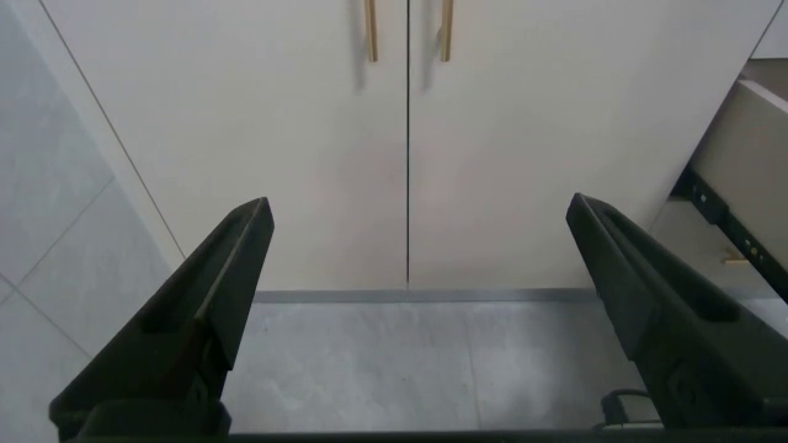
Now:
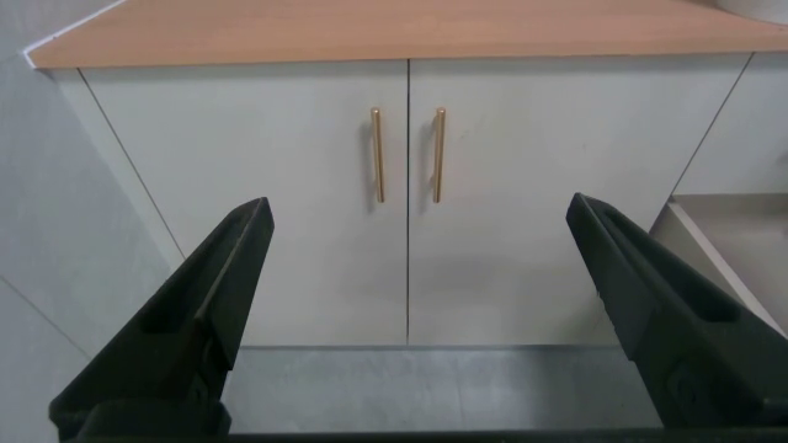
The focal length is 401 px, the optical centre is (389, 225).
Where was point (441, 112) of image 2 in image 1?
out of view
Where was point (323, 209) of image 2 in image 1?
[300, 82]
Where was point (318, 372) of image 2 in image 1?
[303, 325]
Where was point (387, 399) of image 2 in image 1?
[383, 354]
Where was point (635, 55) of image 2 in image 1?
out of view
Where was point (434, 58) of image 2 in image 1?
out of view
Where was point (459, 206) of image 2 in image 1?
[473, 77]
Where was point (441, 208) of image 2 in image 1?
[450, 80]
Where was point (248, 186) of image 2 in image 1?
[202, 44]
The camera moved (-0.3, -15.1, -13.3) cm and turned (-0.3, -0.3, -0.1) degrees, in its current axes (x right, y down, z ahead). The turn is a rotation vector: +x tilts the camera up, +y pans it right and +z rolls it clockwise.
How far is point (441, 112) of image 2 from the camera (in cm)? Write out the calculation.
Same point in image 1: out of view, so can't triangulate
Depth ≈ 48.1 cm
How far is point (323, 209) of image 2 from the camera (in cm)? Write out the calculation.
Same point in image 1: (300, 82)
Lens distortion: small
Corrected for the turn = (300, 82) rotated by (0.3, 0.3, 0.1) degrees = (302, 80)
Parallax in y = 80 - 209 = -129 px
Pixels from centre = 80 - 225 = -145 px
Depth = (focal length × move down - pixels from centre × move ahead) / parallax = (401 × (-15.1) - (-145) × (-13.3)) / (-129) = (-6055.1 - 1928.5) / (-129) = -7983.6 / (-129) = 61.9 cm
